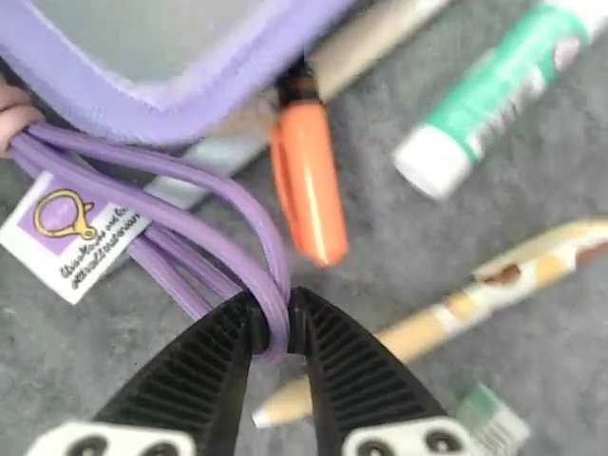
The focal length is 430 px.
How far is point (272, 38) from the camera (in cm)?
9.1
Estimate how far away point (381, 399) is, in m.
0.086
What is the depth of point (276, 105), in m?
0.126
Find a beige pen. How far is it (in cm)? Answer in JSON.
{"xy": [475, 304], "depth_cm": 14.1}
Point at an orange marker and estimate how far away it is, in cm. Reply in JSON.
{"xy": [309, 190], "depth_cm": 11.1}
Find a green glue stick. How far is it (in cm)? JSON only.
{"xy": [494, 95], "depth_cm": 12.3}
